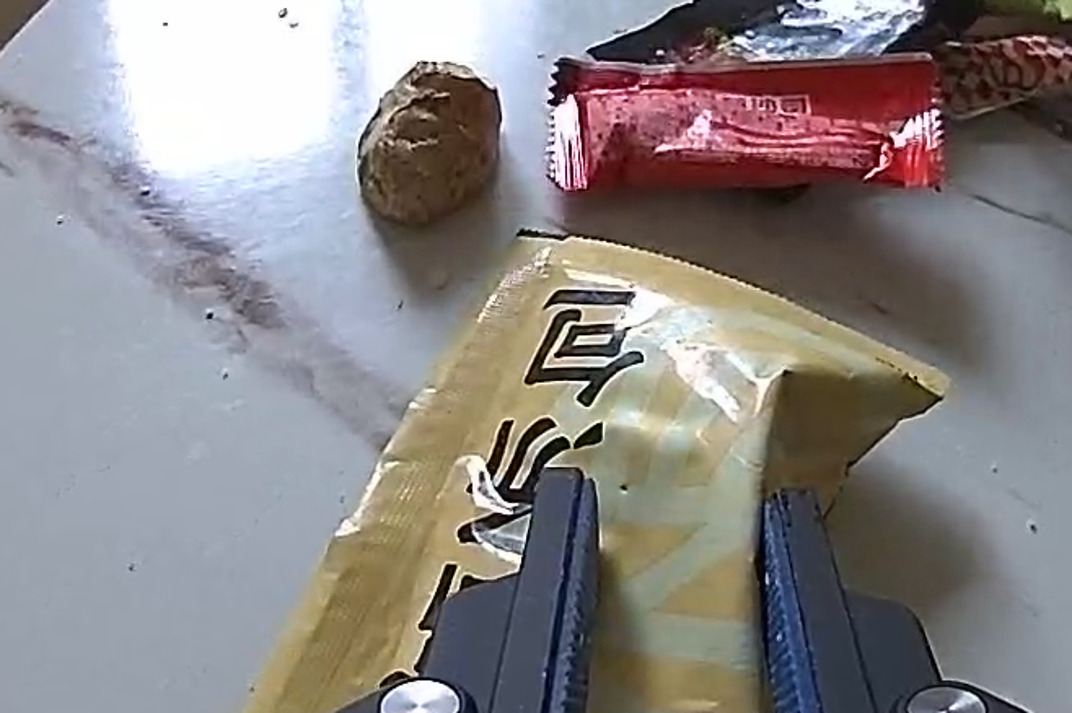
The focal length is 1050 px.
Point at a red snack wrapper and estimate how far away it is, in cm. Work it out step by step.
Pixel: (862, 118)
Opposite edges: (551, 125), (942, 121)
Apparent size = √((942 - 551)² + (125 - 121)²) = 391 px
Actual size ≈ 8.0 cm
Depth = focal length × actual size / apparent size = 1050 × 8.0 / 391 = 21.5 cm
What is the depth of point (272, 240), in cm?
18.7
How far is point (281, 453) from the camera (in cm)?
15.7
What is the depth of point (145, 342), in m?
0.17
